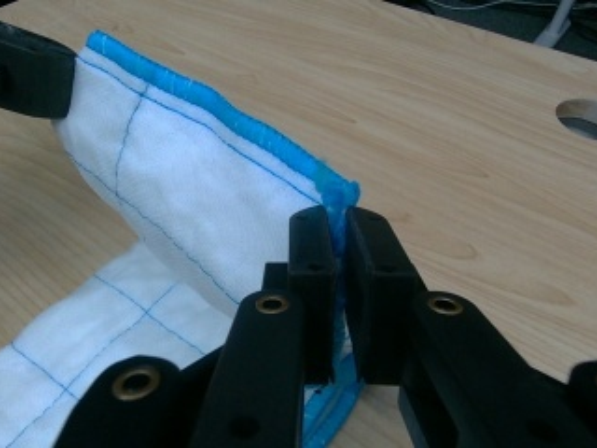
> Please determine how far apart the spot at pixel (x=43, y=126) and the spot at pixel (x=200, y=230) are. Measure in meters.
Straight line: 0.252 m.
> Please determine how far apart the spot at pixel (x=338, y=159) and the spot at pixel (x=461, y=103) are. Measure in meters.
Straight line: 0.116 m.
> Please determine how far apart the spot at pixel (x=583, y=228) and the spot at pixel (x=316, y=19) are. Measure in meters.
Straight line: 0.302 m.
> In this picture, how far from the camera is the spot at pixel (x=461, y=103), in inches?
Somewhere near 12.3 in.
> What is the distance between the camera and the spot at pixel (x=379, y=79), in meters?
I'd say 0.334 m.
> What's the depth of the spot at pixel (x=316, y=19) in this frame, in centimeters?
Close to 40.1 cm.
